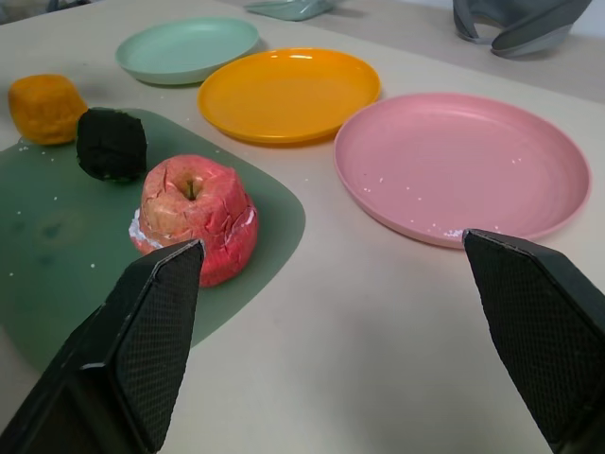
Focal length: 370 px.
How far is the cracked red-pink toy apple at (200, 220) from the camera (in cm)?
21.7
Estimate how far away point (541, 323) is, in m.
0.070
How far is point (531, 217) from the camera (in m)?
0.262
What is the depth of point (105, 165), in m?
0.297
